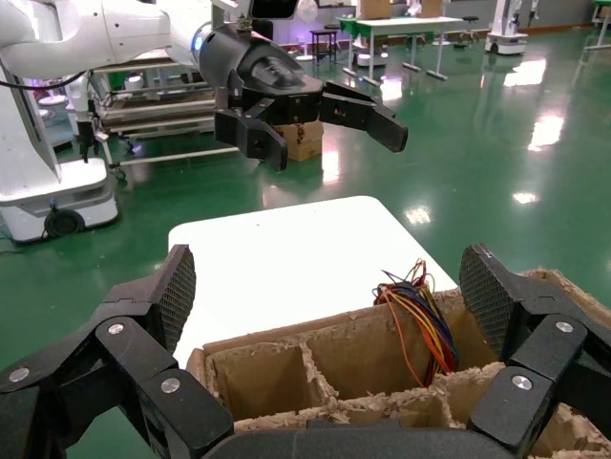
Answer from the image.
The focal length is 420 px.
**Please tell me the depth of the spot at 210,197 as seen from the camera.**
2.67 metres

**Compute the depth of the spot at 513,221 in camera coordinates.**
2.32 metres

**The spot at 436,309 or the spot at 133,178: which one is farther away from the camera?**
The spot at 133,178

**What is the distance between the camera and the spot at 78,177?**
2.16 metres

**Give the depth of the spot at 88,178 relative to the camera.**
2.17 metres

